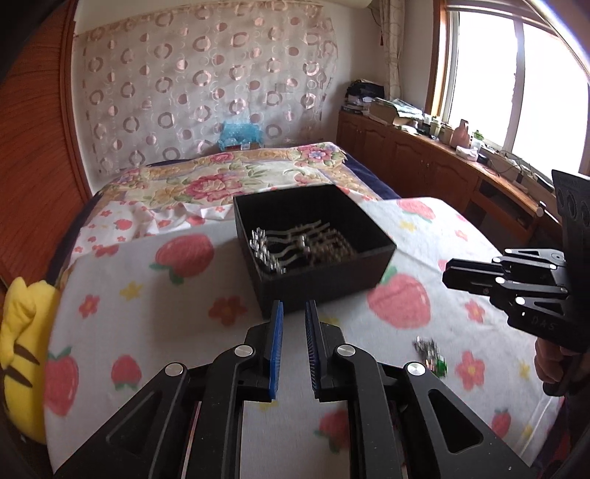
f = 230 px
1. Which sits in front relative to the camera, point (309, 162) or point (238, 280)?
point (238, 280)
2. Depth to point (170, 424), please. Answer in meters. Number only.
0.040
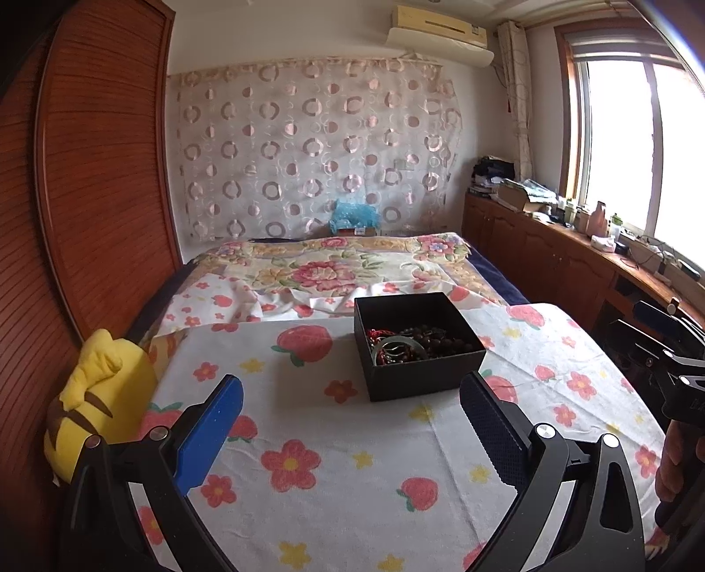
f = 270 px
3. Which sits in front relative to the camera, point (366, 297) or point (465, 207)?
point (366, 297)
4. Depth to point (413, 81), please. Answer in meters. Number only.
1.540
